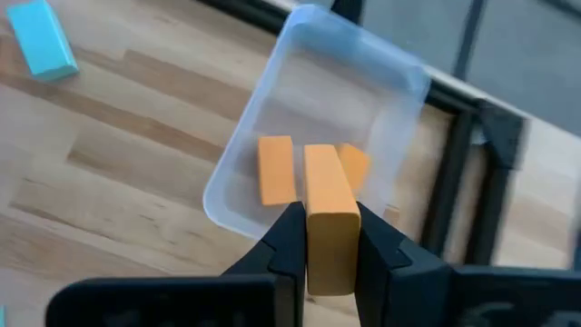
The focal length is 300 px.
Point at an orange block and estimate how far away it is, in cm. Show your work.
Location: (275, 145)
Opposite edges: (273, 136), (279, 203)
Span in pixels = sqrt((279 - 273)^2 + (203 - 136)^2) = 67 px
Actual span ≈ 6.0 cm
Depth = focal length * actual span / span in pixels = 300 * 6.0 / 67 = 26.9 cm
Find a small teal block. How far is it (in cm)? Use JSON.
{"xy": [41, 37], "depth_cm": 24.1}
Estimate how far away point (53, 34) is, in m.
0.24
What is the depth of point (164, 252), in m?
0.25
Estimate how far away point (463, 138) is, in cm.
30.6
